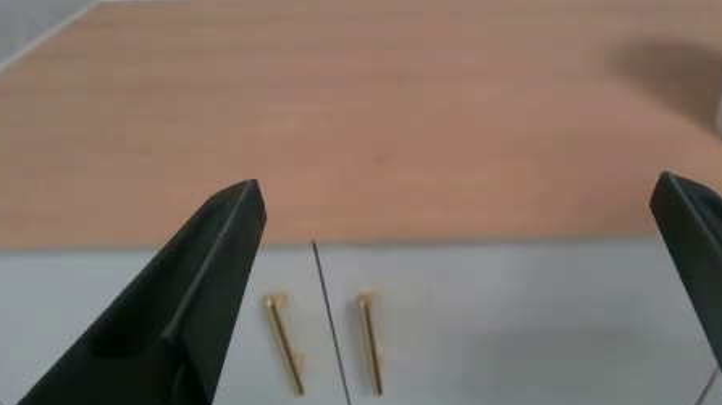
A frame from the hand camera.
The z-distance from the camera to the spot at pixel 596,365 is 0.508 metres.
As far as I can tell, the spot at pixel 262,10 is 0.811 metres from the camera.
The segment joining the spot at pixel 262,10 and the spot at pixel 551,136 has a length of 0.520 metres.
The spot at pixel 181,68 appears at a camera distance of 0.651 metres.
